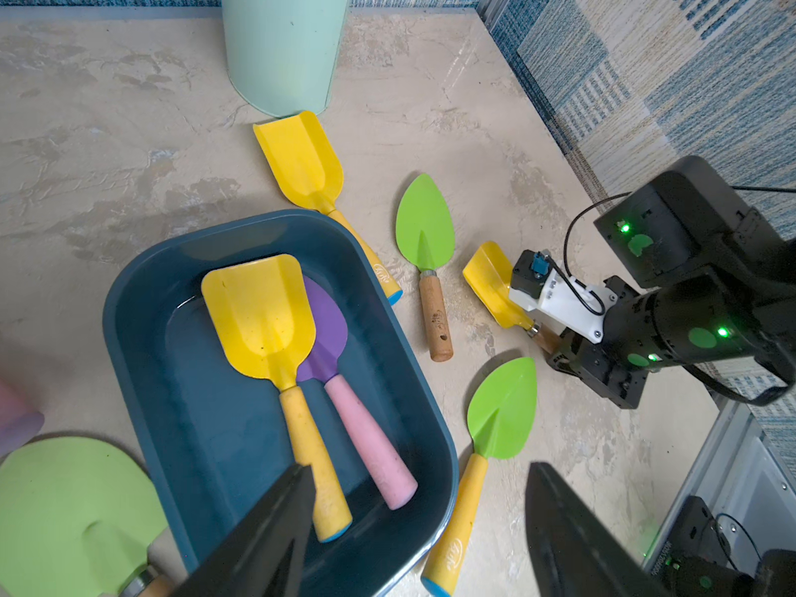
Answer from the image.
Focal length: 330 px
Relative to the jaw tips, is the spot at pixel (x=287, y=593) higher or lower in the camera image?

lower

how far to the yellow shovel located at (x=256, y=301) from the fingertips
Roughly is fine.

0.21 m

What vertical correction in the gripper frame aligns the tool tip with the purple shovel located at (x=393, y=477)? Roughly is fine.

0.14 m down

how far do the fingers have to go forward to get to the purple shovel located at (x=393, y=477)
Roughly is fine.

0.10 m

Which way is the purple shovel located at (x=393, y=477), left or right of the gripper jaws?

left

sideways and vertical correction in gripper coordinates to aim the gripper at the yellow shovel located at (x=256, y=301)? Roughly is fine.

0.13 m left and 0.04 m down

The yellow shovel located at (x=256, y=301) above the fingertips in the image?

yes

